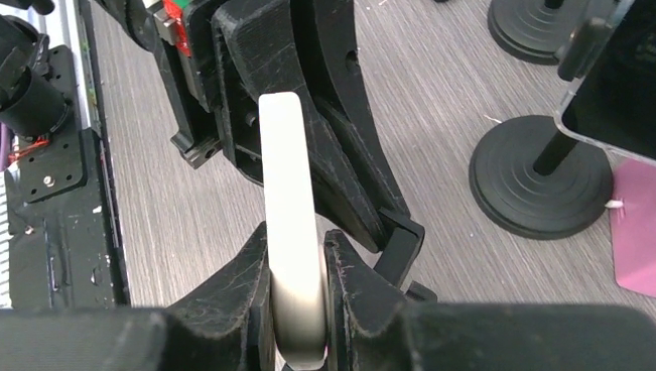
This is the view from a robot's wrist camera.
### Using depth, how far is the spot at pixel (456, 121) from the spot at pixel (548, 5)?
14.6 cm

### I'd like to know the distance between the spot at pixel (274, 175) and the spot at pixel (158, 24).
6.3 cm

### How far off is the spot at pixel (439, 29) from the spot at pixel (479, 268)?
25.1 cm

